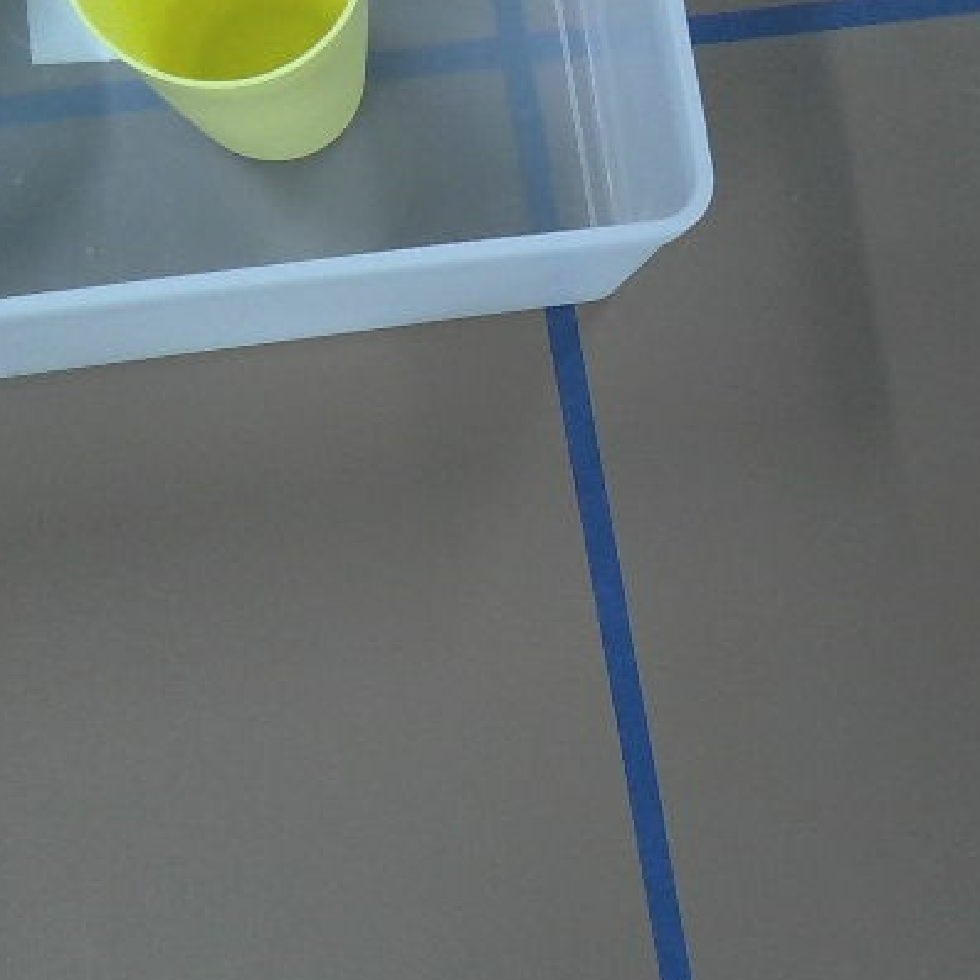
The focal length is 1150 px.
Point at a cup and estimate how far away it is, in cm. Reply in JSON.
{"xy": [243, 23], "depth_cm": 36.3}
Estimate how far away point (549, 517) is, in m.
0.370
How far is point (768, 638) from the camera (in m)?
0.377
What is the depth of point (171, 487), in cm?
35.5
